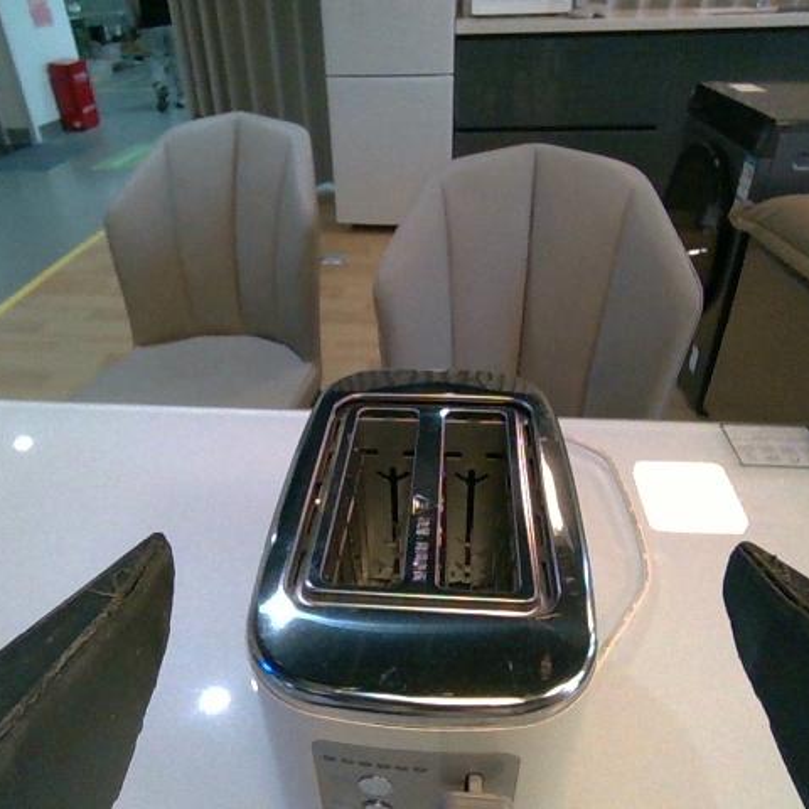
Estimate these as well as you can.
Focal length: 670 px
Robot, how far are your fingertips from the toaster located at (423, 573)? About 8.4 inches.
